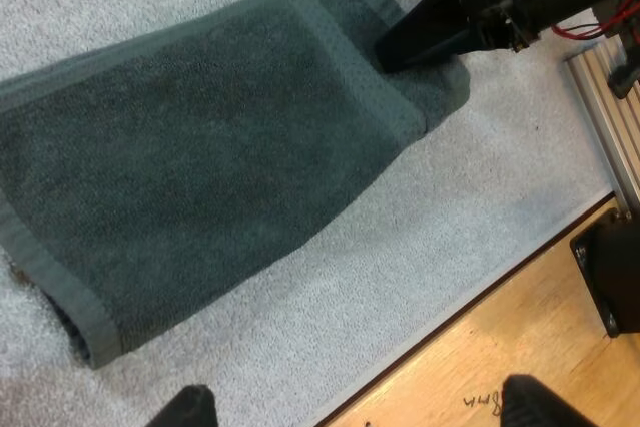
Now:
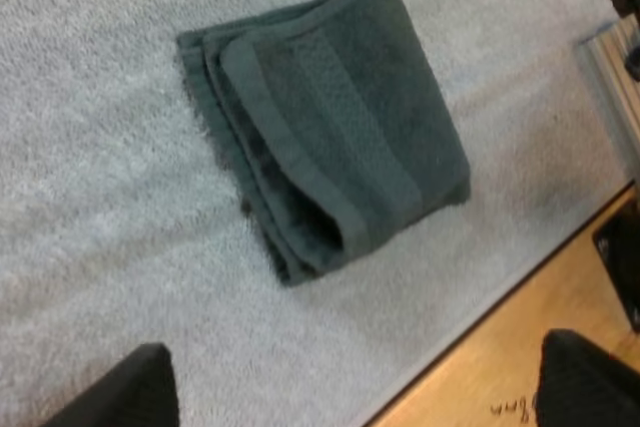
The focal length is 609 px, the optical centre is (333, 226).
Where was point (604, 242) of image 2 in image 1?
[582, 249]
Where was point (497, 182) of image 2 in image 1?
[477, 187]
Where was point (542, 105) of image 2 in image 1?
[524, 116]
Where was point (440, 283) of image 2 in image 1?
[418, 278]
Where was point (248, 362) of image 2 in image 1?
[230, 342]
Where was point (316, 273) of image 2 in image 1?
moved
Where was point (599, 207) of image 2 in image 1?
[578, 215]
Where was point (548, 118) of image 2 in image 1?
[530, 129]
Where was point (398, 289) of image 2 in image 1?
[377, 282]
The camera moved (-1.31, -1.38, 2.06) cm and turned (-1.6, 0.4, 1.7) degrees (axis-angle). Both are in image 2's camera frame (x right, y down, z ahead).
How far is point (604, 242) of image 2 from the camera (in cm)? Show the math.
In image 1: (582, 249)
Lens distortion: small
Without the rotation = (582, 249) rotated by (1.6, -0.4, -1.7) degrees = (577, 225)
Shift in x = 577 − 604 = -27 px
Pixels from centre = 577 − 333 = 244 px
Depth = (focal length × move right − pixels from centre × move ahead) ÷ shift = (609 × (-1.31) − 244 × 2.06) ÷ (-27) = (-797.79 − 502.64) ÷ (-27) = -1300.43 ÷ (-27) = 48.2 cm
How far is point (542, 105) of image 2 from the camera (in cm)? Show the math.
In image 1: (524, 116)
Lens distortion: small
Without the rotation = (524, 116) rotated by (1.6, -0.4, -1.7) degrees = (517, 93)
Shift in x = 517 − 542 = -25 px
Pixels from centre = 517 − 333 = 184 px
Depth = (focal length × move right − pixels from centre × move ahead) ÷ shift = (609 × (-1.31) − 184 × 2.06) ÷ (-25) = (-797.79 − 379.04) ÷ (-25) = -1176.83 ÷ (-25) = 47.1 cm
